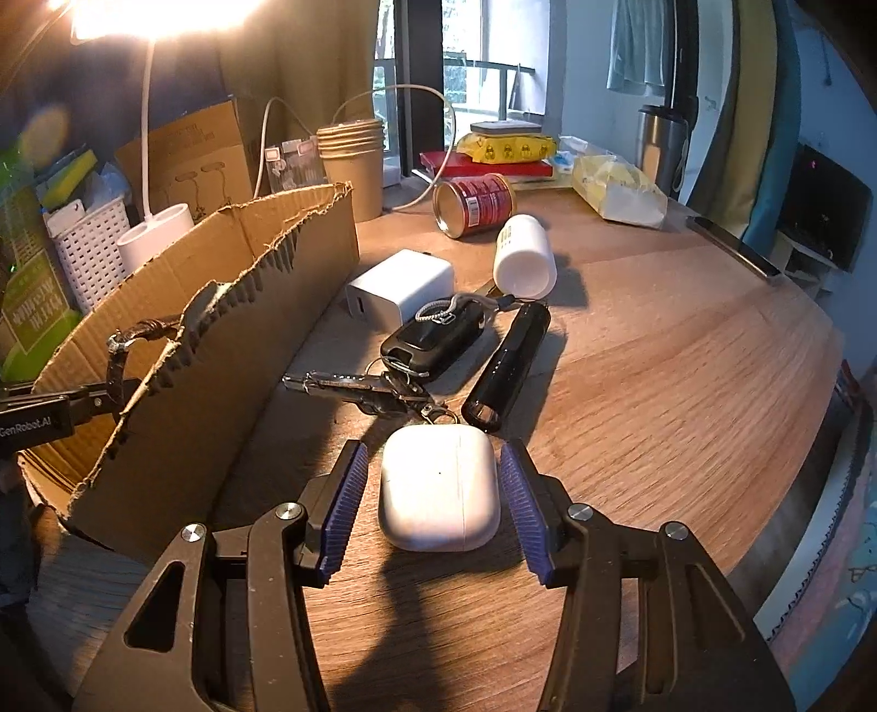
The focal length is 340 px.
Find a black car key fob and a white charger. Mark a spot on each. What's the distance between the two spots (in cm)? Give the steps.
Black car key fob: at (421, 349), depth ≈ 17.0 cm
White charger: at (388, 295), depth ≈ 19.0 cm
Difference in the image plane ≈ 3.7 cm
Depth difference = 19.0 − 17.0 = 2.0 cm
Straight-line distance = √(difference in the image plane² + depth difference²) = √(3.7² + 2.0²) = 4.2 cm
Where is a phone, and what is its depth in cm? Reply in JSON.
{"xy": [699, 223], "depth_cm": 34.6}
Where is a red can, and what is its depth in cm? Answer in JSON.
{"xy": [476, 204], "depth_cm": 27.3}
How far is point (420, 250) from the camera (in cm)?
29.1
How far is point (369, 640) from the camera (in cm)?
8.8
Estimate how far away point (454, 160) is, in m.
0.422
